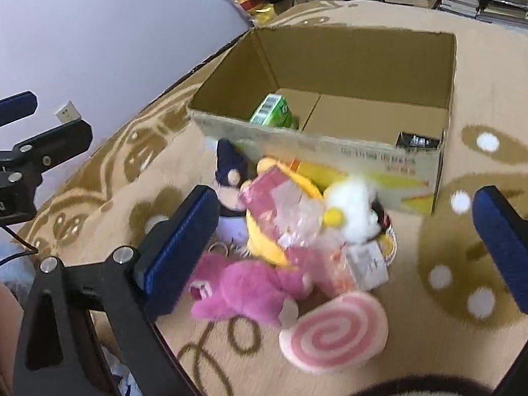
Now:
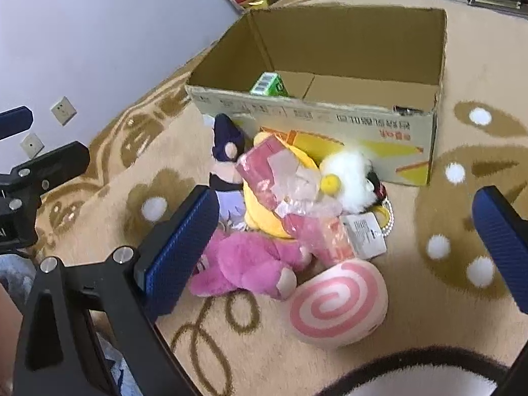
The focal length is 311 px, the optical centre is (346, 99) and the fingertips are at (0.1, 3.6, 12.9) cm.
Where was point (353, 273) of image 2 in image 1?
[354, 306]
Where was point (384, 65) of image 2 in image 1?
[391, 88]
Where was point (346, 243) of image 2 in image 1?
[348, 274]
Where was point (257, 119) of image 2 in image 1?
[260, 146]
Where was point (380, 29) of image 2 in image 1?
[388, 53]
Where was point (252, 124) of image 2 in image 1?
[255, 150]
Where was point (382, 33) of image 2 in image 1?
[390, 57]
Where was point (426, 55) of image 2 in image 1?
[434, 81]
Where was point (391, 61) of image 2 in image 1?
[398, 85]
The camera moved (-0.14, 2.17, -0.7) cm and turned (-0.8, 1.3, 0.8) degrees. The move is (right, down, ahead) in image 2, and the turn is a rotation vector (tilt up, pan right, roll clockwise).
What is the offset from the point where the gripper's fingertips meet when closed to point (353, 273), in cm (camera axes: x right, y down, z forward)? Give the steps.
Match in image 1: (354, 306)
Lens distortion: too large to triangulate
Estimated depth ≈ 19.5 cm
Right of the camera ≈ 0.5 cm
Down from the camera ≈ 12.3 cm
Offset = (right, down, depth) - fingertips = (0.5, 12.3, 19.5) - (0.1, 3.6, 12.9) = (0.4, 8.7, 6.6) cm
Between the fingers? no
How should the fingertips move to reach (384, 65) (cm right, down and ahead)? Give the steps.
Match in image 1: (391, 88)
Lens distortion: small
Without the rotation = (391, 88) rotated by (0.8, -1.3, -0.8) degrees = (384, 83)
Disparity in y = 83 - 65 = 18 px
Pixels from centre = 83 - 99 = -16 px
Depth = (focal length · move down - pixels from centre · move ahead) / disparity = (311 · 2.17 - (-16) · (-0.7)) / 18 = (674.87 - 11.2) / 18 = 663.67 / 18 = 36.9 cm
Right of the camera ≈ 4.6 cm
Down from the camera ≈ -4.2 cm
Offset = (right, down, depth) - fingertips = (4.6, -4.2, 36.9) - (0.1, 3.6, 12.9) = (4.5, -7.8, 24.0) cm
Between the fingers? no
